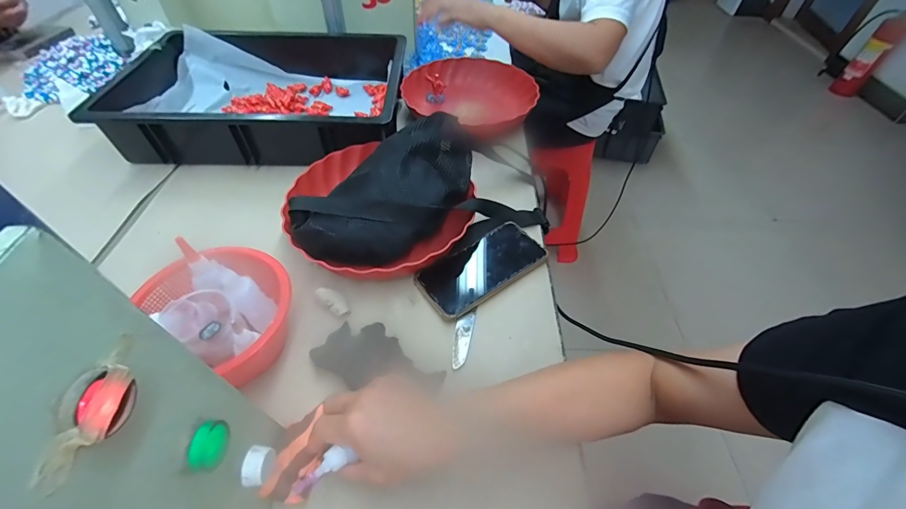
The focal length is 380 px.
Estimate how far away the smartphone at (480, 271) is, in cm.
47.2
